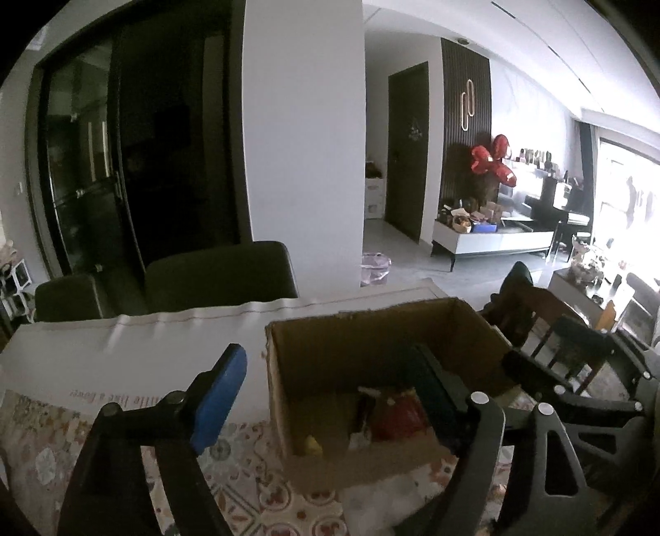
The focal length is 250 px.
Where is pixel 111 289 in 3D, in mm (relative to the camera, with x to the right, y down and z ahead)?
(-1446, 62, 1246)

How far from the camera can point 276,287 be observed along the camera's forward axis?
58.0 cm

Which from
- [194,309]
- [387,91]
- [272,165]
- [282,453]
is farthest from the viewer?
[387,91]

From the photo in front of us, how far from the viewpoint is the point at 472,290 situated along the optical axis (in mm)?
1909

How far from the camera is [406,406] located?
270mm

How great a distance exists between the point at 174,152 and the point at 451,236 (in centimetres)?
221.0

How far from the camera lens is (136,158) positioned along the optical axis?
97.5 centimetres

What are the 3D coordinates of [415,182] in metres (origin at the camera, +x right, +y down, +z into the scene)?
(1.005, -1.111, 2.606)

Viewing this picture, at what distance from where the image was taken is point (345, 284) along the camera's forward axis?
60.97 inches

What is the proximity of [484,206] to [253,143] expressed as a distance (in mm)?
2290

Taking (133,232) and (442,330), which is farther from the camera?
(133,232)

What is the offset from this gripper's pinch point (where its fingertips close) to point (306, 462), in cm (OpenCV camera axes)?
(-1.3, 8.4, 0.4)

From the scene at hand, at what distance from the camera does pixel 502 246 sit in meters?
2.175

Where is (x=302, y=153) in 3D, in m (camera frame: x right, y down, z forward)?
(-0.118, -0.602, 1.099)

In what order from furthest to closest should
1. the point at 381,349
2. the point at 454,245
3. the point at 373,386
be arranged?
the point at 454,245 → the point at 373,386 → the point at 381,349

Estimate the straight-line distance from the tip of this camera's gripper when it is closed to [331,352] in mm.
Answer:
161

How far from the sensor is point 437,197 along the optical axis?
2.260 m

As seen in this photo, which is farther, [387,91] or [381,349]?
[387,91]

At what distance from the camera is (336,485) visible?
0.649 ft

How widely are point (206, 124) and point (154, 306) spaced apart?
1058 millimetres

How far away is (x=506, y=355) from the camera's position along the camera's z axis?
0.128 meters

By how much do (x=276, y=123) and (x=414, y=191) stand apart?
6.872 feet

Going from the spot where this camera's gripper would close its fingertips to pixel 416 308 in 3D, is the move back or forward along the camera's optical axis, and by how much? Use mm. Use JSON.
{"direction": "forward", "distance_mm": 148}

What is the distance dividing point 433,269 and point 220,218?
1.862 metres

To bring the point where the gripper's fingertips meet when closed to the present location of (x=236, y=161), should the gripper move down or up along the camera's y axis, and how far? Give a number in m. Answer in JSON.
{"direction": "up", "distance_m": 0.589}

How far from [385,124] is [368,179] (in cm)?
84.2
